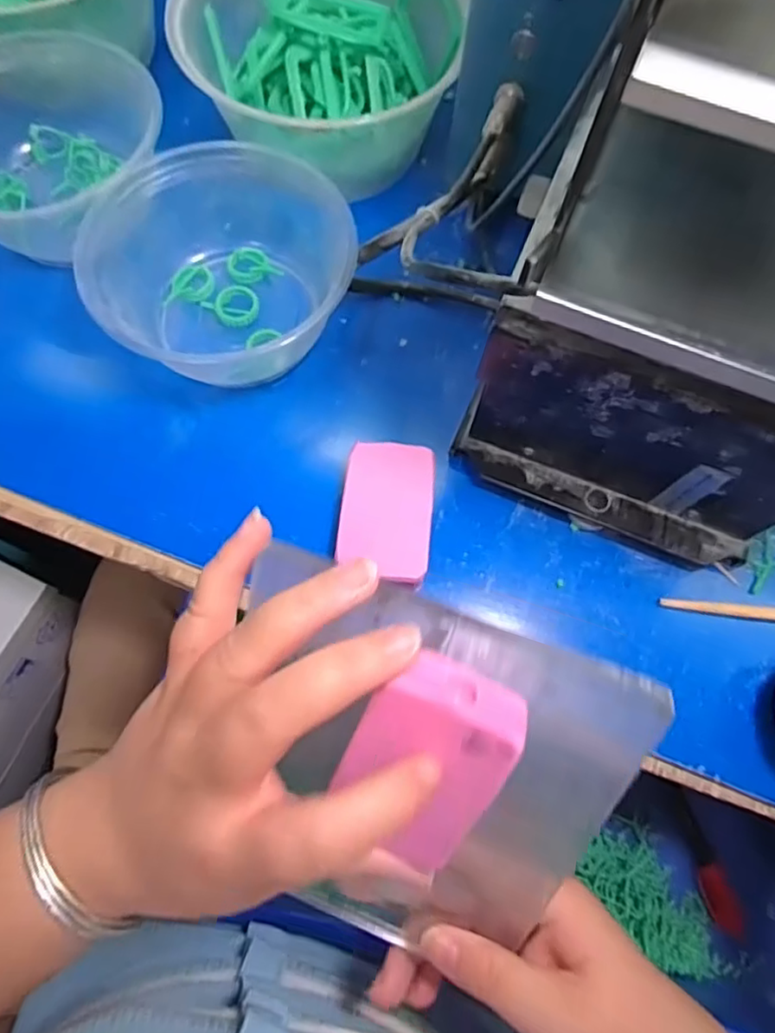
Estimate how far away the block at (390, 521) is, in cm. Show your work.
Endpoints: (384, 442), (384, 579)
Actual size: about 7.1 cm
Apparent size = 579 - 442 = 137 px
Focal length: about 610 px
Depth = focal length * actual size / apparent size = 610 * 7.1 / 137 = 31.6 cm
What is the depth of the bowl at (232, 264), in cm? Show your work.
Endpoints: (72, 259), (357, 259)
Actual size: about 15.5 cm
Apparent size = 357 - 72 = 285 px
Depth = focal length * actual size / apparent size = 610 * 15.5 / 285 = 33.2 cm
